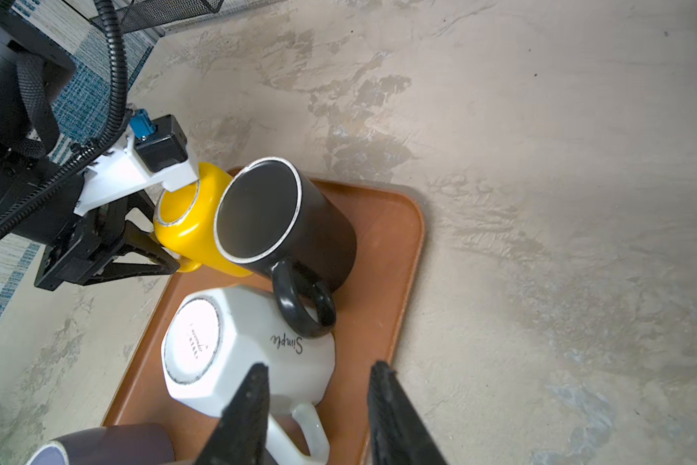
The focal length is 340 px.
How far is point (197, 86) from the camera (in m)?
0.583
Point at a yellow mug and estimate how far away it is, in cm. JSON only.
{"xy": [186, 208], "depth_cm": 28.6}
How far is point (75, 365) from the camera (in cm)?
43.0
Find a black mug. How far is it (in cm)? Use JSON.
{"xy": [282, 231], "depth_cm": 22.4}
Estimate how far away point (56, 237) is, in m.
0.255
